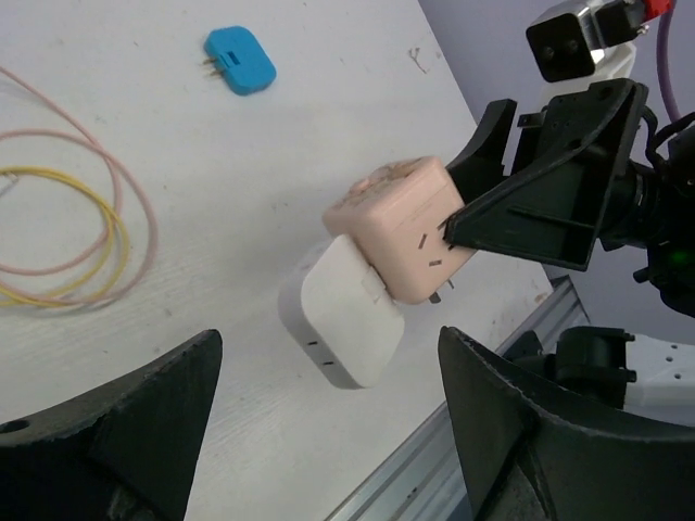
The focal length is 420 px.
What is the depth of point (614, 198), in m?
0.25
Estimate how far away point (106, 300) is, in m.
0.30
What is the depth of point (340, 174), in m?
0.48
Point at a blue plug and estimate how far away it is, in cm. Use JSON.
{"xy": [235, 51], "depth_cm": 41.7}
